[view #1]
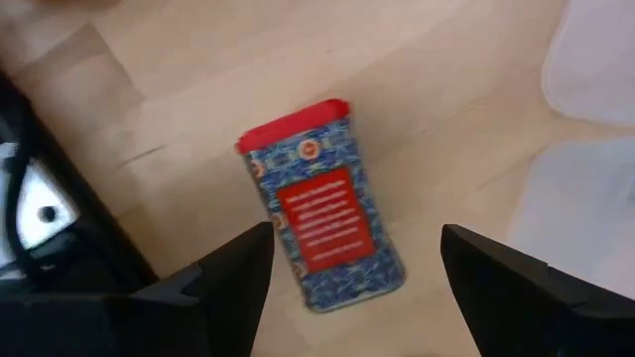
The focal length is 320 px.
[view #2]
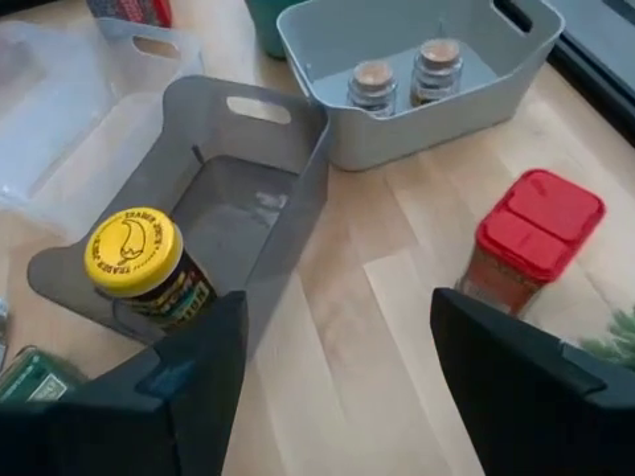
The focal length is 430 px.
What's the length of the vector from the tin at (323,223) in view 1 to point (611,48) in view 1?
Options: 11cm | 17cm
17cm

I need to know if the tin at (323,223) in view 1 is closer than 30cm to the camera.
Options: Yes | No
Yes

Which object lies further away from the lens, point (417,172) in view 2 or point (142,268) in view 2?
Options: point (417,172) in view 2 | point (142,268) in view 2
point (417,172) in view 2

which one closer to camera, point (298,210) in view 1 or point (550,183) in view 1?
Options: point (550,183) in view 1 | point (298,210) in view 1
point (298,210) in view 1

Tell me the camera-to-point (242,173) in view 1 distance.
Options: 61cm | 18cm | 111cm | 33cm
18cm

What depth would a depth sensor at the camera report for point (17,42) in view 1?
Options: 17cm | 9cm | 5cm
17cm

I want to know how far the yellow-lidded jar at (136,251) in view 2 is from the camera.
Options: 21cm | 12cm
21cm

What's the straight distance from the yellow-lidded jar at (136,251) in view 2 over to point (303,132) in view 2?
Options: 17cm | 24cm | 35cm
17cm

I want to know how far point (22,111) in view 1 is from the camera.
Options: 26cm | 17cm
17cm

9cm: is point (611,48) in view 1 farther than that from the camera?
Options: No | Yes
Yes

